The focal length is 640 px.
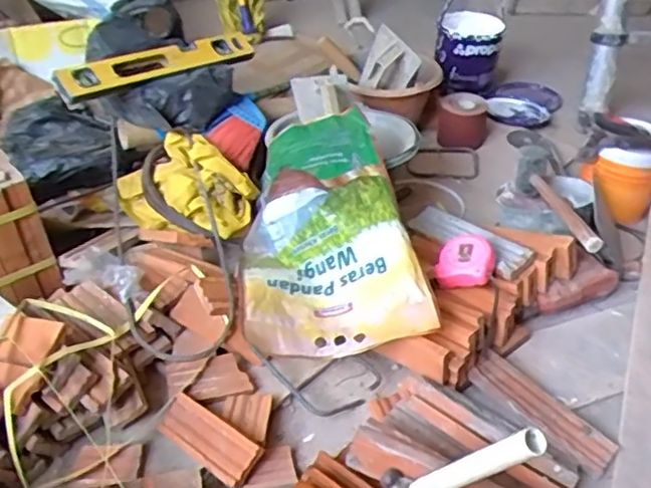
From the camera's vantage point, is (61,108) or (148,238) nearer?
(148,238)

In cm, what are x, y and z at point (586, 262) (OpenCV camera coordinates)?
(43.9, 3.1, 108.0)

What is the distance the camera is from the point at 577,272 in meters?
1.068

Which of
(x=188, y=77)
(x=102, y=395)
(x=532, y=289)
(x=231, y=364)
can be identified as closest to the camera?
(x=102, y=395)

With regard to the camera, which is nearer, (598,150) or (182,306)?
(182,306)

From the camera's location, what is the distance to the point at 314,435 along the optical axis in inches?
34.96

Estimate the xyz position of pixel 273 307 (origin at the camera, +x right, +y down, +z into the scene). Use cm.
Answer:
(-7.7, 9.5, 95.1)

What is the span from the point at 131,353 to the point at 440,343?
43.6cm

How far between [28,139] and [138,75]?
0.270 meters

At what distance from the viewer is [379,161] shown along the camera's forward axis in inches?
41.04

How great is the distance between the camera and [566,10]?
2274 mm

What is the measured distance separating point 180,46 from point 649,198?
0.988m

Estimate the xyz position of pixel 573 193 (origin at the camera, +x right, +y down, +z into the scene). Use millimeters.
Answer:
(495, -101, 1282)

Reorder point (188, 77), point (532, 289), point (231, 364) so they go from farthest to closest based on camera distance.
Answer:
point (188, 77) → point (532, 289) → point (231, 364)

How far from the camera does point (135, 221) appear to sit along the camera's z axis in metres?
1.180

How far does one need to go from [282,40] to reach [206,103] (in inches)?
30.44

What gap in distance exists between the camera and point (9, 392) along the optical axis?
759mm

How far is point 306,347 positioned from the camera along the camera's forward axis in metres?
0.913

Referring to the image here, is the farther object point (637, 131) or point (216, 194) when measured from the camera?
point (637, 131)

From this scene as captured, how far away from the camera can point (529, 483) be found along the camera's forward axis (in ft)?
2.625

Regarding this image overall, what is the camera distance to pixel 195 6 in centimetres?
221.9

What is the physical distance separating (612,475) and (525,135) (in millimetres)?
894

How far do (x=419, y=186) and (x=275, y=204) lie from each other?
41.7cm
